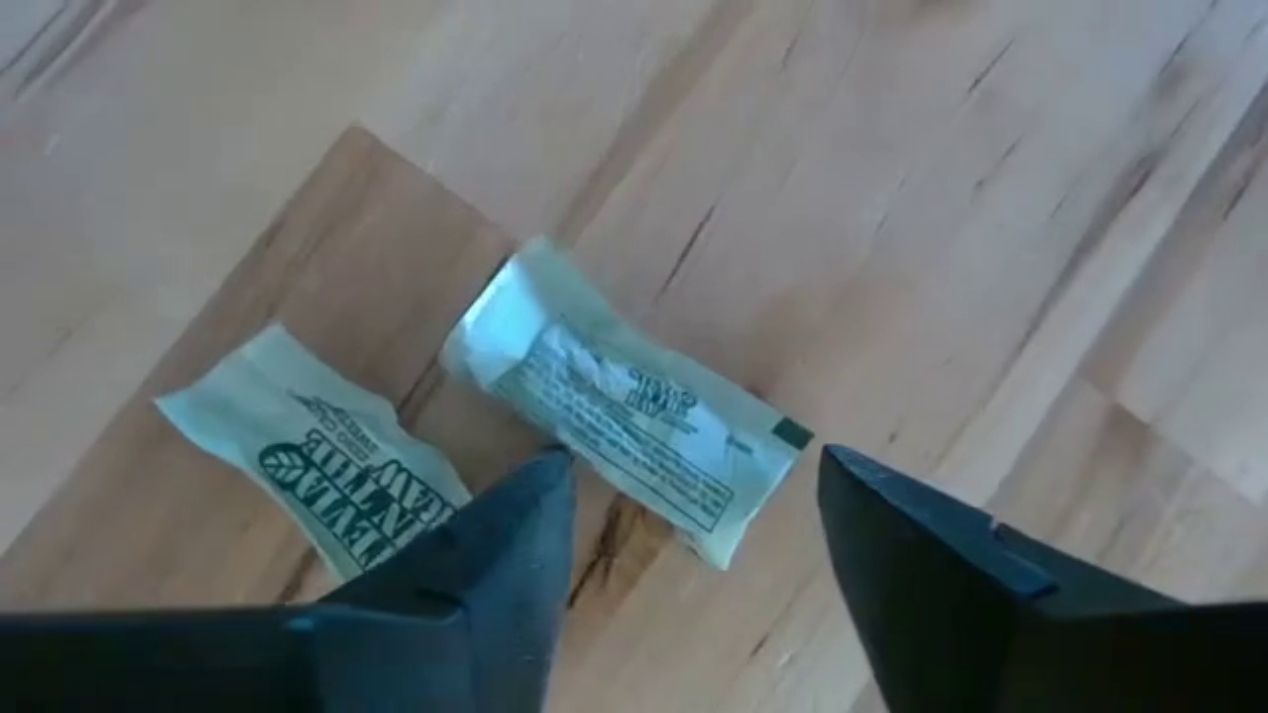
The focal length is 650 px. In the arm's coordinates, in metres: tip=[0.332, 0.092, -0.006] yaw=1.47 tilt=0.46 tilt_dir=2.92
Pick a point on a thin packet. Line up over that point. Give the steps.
Thin packet: pixel (676, 434)
Going straight down, the gripper lands at: (705, 468)
Error right in the picture ≈ -0.006 m
Error up in the picture ≈ 0.006 m
Picture right, in the arm's axes = (cos(yaw), sin(yaw)) = (cos(1.47), sin(1.47)) = (0.101, 0.995)
Picture up, in the arm's axes = (-sin(yaw), cos(yaw)) = (-0.995, 0.101)
Move = error right * picture right + error up * picture up = -0.006 * (0.101, 0.995) + 0.006 * (-0.995, 0.101) = (-0.007, -0.005) m
Target = tip + move = (0.332, 0.092) + (-0.007, -0.005) = (0.325, 0.087) m
Length of the move = sqrt((-0.007)^2 + (-0.005)^2) = 0.009 m
Lined up before moving (within 0.02 m)? 0.009 < 0.02, so yes
